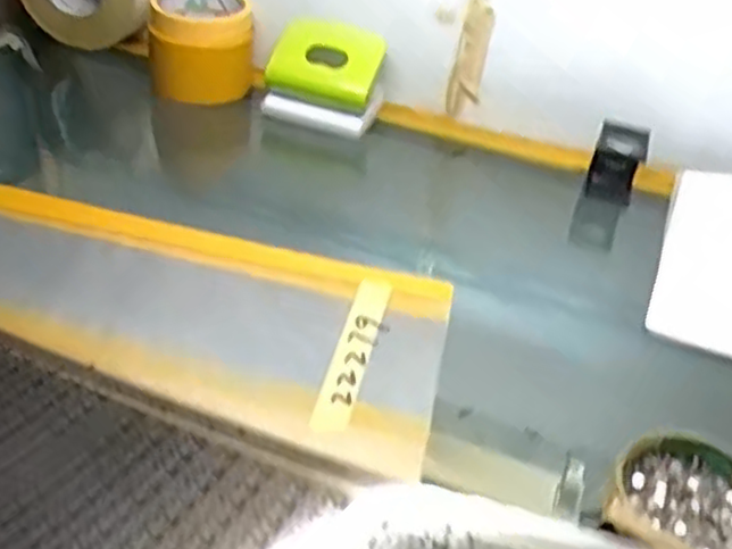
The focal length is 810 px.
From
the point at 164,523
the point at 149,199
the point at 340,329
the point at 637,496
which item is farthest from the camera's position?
the point at 149,199

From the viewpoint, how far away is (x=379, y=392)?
0.48 m

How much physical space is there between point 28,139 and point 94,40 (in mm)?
234

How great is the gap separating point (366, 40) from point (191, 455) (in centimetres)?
47.7

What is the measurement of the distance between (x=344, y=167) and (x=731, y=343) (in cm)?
39.4

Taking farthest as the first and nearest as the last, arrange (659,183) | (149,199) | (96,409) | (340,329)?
1. (149,199)
2. (659,183)
3. (340,329)
4. (96,409)

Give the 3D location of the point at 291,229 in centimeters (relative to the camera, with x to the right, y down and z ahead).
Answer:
(-8.1, -4.9, 87.5)

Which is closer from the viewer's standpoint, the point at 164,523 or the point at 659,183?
the point at 164,523

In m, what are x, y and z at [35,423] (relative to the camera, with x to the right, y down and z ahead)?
(-0.159, 0.072, 0.384)

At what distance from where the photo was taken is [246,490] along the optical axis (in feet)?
1.11

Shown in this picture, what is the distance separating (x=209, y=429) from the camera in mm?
371

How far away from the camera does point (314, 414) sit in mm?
458

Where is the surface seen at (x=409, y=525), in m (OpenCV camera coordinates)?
(0.017, 0.096, 0.310)

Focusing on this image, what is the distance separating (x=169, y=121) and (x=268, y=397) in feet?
1.39

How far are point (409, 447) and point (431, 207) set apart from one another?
43.7 centimetres

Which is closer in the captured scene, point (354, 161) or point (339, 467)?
point (339, 467)

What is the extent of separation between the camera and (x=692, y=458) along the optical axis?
1.477ft

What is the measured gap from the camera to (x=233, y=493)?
0.34 metres

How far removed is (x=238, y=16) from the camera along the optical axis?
0.75 m

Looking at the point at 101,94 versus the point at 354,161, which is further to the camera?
the point at 101,94

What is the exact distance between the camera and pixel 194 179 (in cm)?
86.8

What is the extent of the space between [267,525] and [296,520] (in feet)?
0.04

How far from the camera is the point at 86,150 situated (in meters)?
0.97
